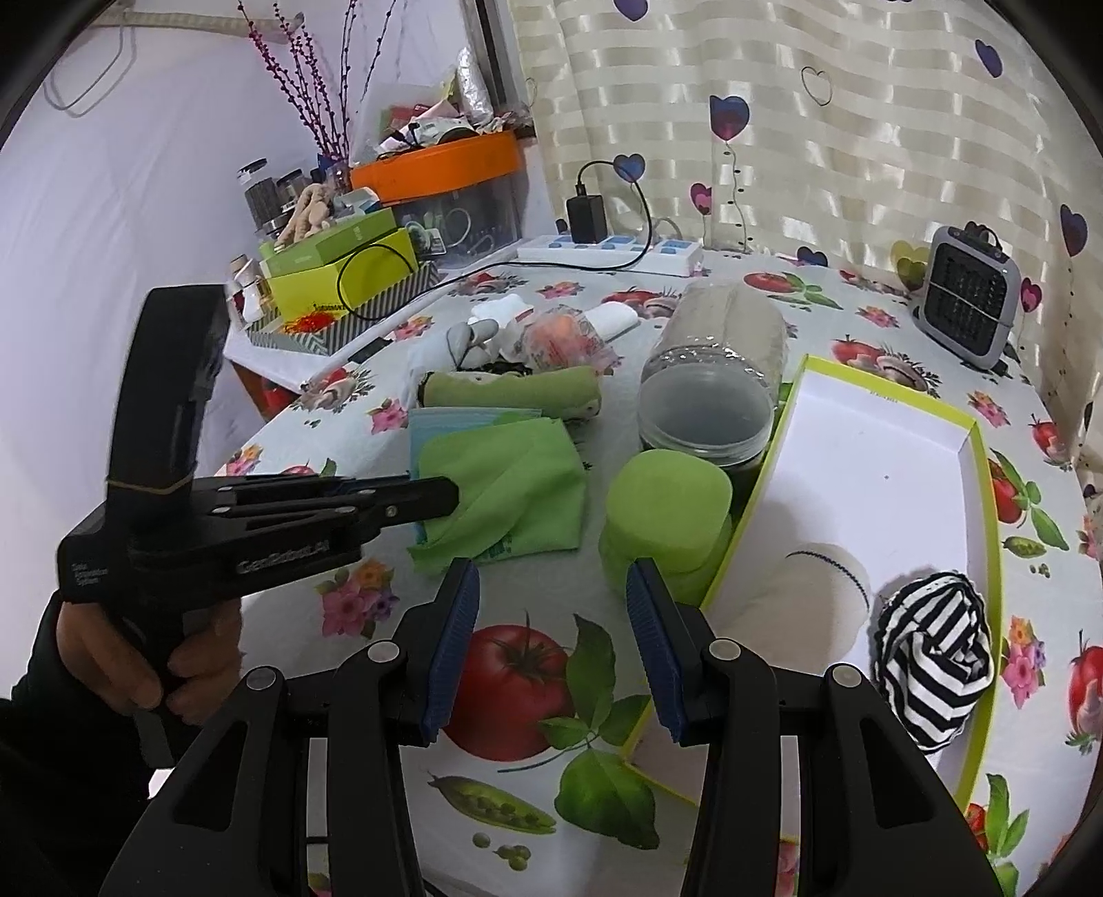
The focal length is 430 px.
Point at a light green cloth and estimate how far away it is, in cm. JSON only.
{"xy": [518, 475], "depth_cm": 21.3}
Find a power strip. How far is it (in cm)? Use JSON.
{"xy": [672, 257], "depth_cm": 45.2}
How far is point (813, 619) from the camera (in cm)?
11.8
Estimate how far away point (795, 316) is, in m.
0.362
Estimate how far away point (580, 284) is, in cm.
47.9
